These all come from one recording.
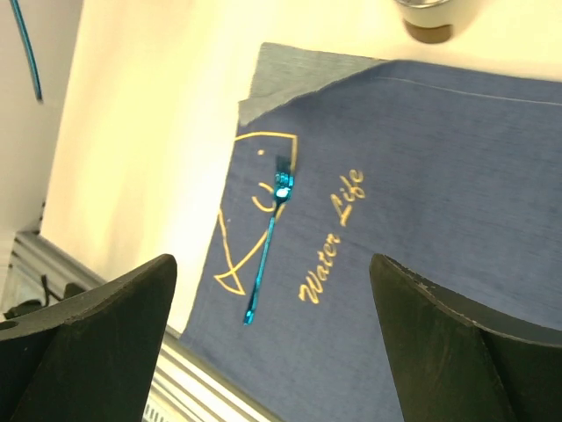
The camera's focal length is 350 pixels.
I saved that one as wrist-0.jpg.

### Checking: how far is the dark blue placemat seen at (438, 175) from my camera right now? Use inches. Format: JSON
{"estimate_in": 12.8}

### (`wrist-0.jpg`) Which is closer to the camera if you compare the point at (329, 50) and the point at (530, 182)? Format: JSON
{"estimate": "point at (530, 182)"}

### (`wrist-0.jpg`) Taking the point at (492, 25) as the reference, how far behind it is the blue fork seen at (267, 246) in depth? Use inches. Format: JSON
{"estimate_in": 4.3}

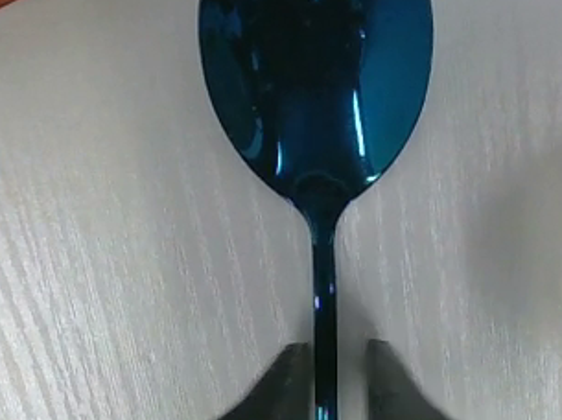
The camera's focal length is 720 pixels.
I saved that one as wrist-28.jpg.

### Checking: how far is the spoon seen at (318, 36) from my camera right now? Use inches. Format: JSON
{"estimate_in": 4.9}

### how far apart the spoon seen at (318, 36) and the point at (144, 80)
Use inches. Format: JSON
{"estimate_in": 1.3}

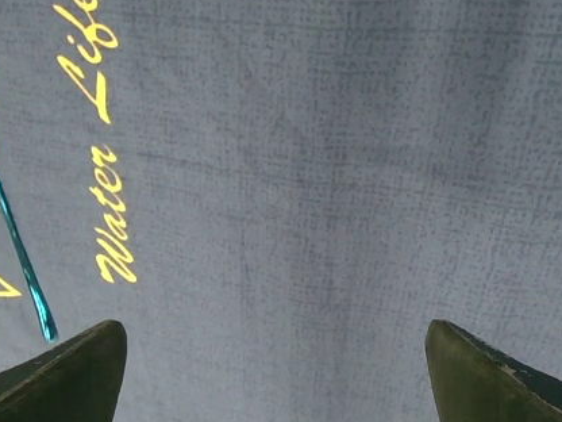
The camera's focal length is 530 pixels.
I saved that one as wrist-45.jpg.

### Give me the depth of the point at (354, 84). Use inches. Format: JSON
{"estimate_in": 8.2}

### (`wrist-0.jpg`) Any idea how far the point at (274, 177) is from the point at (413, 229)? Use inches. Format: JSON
{"estimate_in": 6.6}

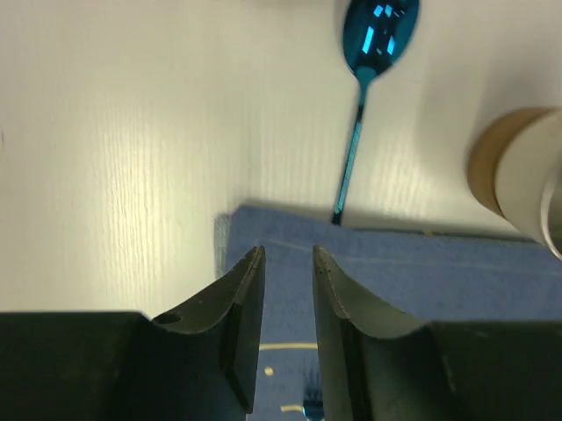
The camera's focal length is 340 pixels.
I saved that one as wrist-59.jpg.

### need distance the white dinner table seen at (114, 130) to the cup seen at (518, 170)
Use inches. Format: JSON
{"estimate_in": 9.0}

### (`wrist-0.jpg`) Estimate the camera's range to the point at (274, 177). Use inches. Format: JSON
{"estimate_in": 16.2}

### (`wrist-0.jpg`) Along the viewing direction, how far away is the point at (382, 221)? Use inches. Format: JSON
{"estimate_in": 13.8}

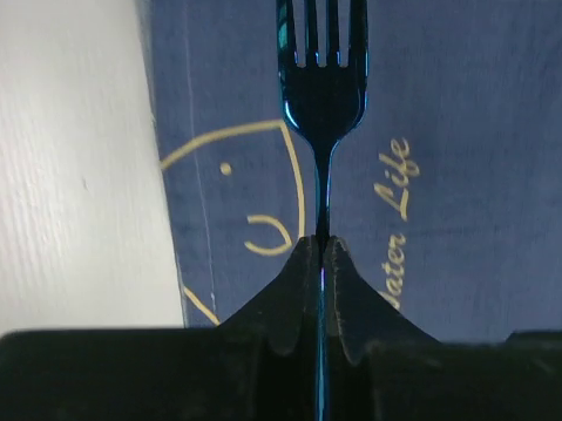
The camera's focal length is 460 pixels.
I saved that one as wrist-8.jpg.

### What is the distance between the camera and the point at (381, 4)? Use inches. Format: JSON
{"estimate_in": 10.9}

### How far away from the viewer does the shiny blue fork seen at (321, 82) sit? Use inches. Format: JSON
{"estimate_in": 4.7}

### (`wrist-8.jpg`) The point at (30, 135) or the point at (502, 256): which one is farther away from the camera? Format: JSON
{"estimate": "point at (502, 256)"}

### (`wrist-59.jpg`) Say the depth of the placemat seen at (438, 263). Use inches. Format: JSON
{"estimate_in": 9.3}

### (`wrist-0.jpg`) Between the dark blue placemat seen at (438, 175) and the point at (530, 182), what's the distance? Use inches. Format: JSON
{"estimate_in": 2.9}

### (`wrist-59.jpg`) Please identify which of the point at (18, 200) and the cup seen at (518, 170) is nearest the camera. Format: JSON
{"estimate": "cup seen at (518, 170)"}

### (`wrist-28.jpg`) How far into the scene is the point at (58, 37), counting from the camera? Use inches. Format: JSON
{"estimate_in": 5.2}

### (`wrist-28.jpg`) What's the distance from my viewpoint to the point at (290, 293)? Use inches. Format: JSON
{"estimate_in": 5.5}

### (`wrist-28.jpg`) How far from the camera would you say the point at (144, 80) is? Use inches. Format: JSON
{"estimate_in": 5.3}

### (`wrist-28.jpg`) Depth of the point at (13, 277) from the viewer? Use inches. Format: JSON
{"estimate_in": 5.7}

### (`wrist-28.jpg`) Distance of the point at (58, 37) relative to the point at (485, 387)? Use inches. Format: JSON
{"estimate_in": 4.1}

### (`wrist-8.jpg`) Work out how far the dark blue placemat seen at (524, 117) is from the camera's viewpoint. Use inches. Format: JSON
{"estimate_in": 12.7}

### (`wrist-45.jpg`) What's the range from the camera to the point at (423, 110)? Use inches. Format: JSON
{"estimate_in": 8.0}

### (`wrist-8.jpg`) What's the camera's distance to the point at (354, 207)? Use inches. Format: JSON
{"estimate_in": 13.0}

